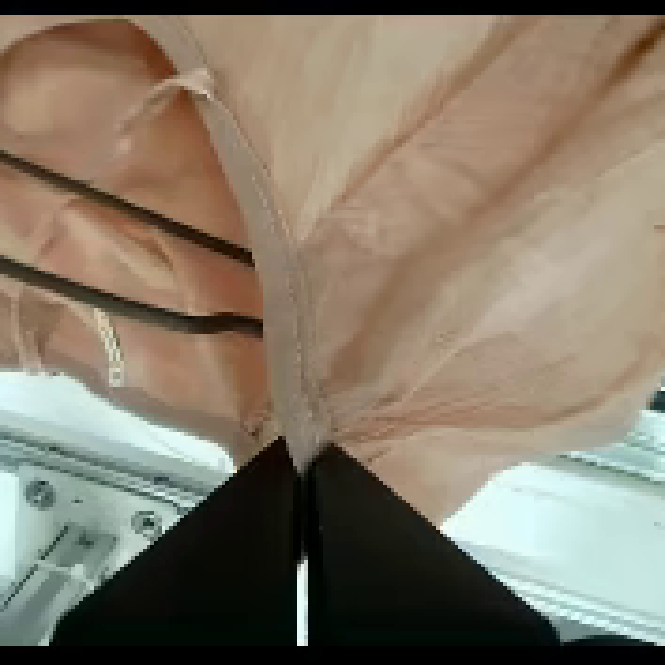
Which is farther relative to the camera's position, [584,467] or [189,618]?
[584,467]

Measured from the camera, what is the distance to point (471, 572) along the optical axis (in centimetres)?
11.1

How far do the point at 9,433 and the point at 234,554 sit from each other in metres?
0.476

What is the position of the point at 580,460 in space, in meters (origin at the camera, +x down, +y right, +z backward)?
(0.070, 0.135, -0.472)

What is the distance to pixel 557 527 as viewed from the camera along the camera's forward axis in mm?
488

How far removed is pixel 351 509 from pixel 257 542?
0.019 m

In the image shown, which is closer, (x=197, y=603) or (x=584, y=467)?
(x=197, y=603)

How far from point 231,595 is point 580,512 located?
1.367 feet

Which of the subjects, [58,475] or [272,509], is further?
[58,475]

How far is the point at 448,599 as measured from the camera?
0.342 feet

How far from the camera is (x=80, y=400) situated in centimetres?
52.5

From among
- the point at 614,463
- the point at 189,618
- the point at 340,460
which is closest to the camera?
the point at 189,618

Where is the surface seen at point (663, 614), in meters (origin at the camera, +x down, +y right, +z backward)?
(0.161, 0.188, -0.492)

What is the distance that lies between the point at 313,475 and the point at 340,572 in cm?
3.3

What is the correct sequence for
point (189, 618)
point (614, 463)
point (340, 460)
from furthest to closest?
point (614, 463), point (340, 460), point (189, 618)

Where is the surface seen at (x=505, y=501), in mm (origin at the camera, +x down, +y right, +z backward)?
(96, 98, -490)

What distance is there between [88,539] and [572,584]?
30.4cm

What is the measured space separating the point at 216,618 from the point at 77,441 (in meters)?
0.466

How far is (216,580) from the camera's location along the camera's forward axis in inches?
4.07

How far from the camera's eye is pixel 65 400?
527 millimetres

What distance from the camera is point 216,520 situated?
12.1 centimetres

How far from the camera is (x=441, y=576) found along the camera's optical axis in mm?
110

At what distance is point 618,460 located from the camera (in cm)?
46.7
